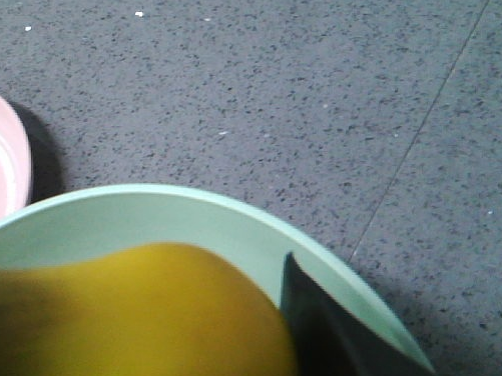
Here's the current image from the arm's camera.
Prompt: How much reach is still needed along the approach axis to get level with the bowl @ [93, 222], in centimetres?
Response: Approximately 6.9cm.

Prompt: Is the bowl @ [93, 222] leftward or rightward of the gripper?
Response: That's left.

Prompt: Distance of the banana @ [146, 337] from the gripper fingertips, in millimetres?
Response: Approximately 48mm.

